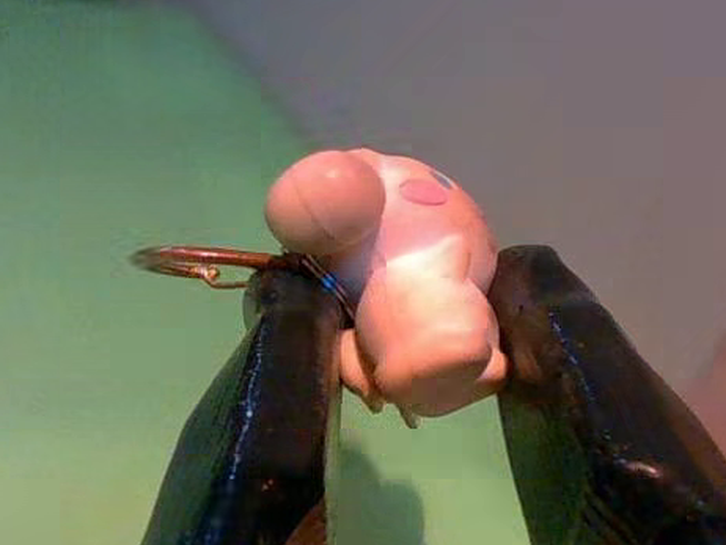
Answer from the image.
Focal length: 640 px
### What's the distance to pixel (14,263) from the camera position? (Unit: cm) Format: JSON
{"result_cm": 23.4}

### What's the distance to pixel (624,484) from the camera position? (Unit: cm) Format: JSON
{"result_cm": 5.9}

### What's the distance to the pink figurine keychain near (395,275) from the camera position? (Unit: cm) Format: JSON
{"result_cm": 8.8}

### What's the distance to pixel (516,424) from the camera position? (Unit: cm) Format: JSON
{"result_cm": 8.3}

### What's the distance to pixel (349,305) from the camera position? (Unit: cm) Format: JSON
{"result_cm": 9.1}

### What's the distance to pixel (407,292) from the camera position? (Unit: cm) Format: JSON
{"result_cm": 8.6}

